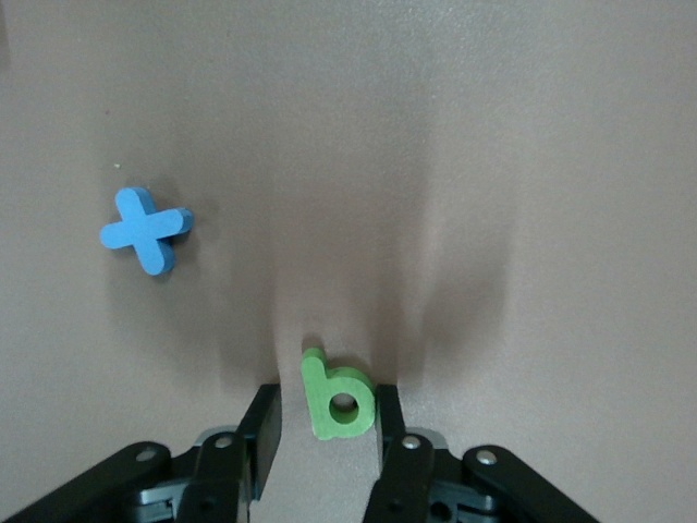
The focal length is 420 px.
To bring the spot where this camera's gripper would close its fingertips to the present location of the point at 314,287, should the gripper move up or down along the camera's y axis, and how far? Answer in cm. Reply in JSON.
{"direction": "up", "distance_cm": 5.5}

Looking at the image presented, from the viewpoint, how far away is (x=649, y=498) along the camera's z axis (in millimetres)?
159

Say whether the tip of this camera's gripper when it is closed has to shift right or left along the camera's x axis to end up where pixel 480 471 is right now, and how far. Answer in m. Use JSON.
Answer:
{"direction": "right", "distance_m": 0.042}

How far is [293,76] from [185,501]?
0.401 feet

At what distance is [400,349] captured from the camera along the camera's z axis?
5.99 inches

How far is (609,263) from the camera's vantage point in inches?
5.65

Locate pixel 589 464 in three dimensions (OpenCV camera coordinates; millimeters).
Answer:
(89, 75, 157)

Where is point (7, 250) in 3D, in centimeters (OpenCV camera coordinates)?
(-12.5, -0.6, 15.2)

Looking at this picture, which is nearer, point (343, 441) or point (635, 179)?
point (635, 179)

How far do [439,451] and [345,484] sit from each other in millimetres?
58

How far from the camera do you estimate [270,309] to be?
15.2 cm

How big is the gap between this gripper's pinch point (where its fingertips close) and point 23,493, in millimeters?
125

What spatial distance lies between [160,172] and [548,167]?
0.429 ft

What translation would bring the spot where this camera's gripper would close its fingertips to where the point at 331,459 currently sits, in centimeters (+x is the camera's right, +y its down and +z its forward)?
(0.3, 1.2, -0.3)

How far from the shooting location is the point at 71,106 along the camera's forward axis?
0.465 feet

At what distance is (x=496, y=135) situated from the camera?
0.138 m

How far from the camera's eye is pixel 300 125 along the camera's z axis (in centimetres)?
14.0

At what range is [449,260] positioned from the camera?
14.6 cm

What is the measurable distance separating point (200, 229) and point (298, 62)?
6.5 cm

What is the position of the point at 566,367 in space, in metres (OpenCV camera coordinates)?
(0.077, 0.037, 0.151)

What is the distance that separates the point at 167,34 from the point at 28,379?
137 mm

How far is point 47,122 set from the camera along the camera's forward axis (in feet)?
0.469

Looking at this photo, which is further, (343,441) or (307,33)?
(343,441)

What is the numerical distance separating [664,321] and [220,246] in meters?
0.158
